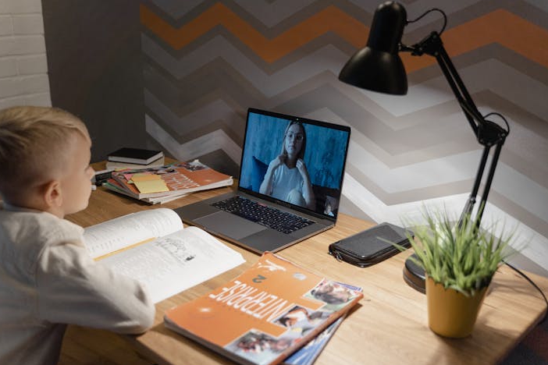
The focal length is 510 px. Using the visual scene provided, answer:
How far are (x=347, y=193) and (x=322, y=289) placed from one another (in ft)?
1.70

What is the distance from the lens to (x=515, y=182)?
1163 millimetres

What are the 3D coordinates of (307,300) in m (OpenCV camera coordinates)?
(0.06, 0.22, 0.95)

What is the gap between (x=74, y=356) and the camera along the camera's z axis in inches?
50.9

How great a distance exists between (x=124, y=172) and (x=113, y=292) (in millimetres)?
832

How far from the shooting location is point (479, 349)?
0.87m

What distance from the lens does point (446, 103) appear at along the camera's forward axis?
48.3 inches

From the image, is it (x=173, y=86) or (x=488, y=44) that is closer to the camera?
(x=488, y=44)

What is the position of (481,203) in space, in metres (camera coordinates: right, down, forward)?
(0.40, 0.04, 1.00)

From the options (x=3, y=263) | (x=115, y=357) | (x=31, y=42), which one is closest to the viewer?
(x=3, y=263)

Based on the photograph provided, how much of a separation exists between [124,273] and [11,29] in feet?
3.56

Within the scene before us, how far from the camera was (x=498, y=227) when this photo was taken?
1.21 metres

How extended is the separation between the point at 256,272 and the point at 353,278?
21 cm

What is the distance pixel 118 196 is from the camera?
1528 mm

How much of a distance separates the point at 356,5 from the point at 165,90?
87 cm

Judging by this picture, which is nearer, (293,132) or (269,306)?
(269,306)

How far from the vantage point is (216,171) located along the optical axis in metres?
1.71

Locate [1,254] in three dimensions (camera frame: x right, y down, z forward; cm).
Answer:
(-45, 12, 85)

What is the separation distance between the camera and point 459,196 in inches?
49.4

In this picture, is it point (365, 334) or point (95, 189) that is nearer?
point (365, 334)

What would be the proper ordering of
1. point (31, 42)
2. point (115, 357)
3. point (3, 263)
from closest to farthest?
1. point (3, 263)
2. point (115, 357)
3. point (31, 42)

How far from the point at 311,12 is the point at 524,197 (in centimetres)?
73

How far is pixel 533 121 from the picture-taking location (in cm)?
111
